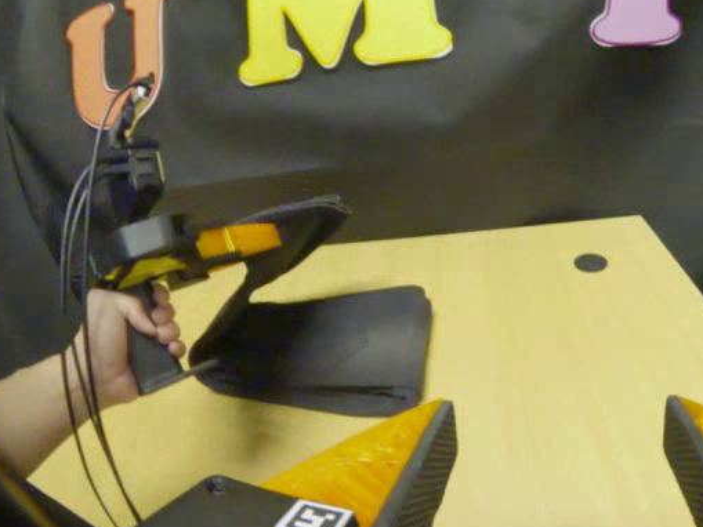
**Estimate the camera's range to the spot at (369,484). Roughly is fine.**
10 centimetres

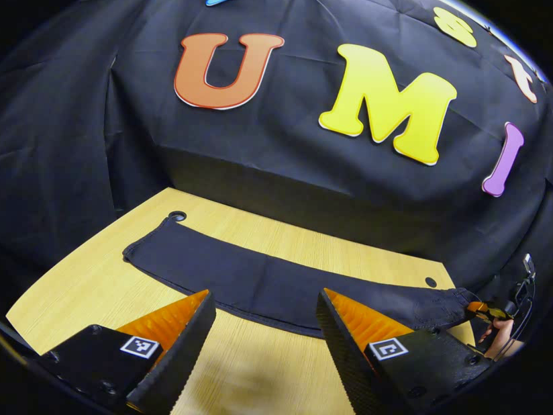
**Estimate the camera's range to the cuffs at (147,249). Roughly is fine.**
41 centimetres

